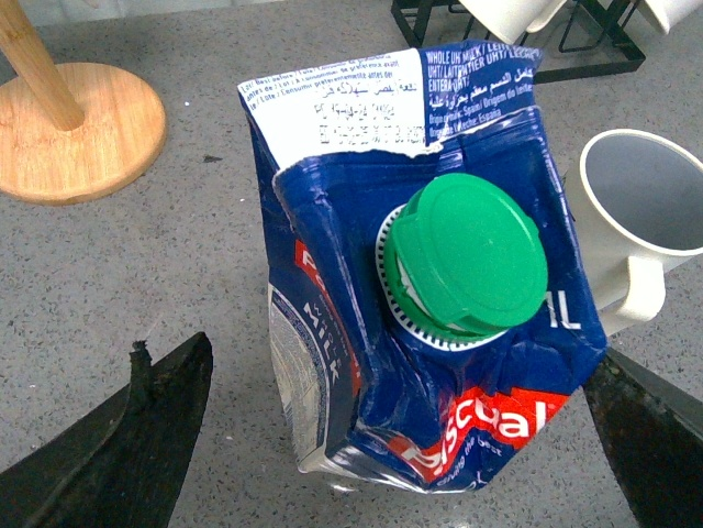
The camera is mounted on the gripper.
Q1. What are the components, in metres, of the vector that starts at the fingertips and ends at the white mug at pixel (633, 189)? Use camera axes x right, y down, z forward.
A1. (0.166, -0.068, 0.169)

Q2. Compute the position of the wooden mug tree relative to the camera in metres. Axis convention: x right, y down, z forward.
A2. (-0.194, -0.106, 0.314)

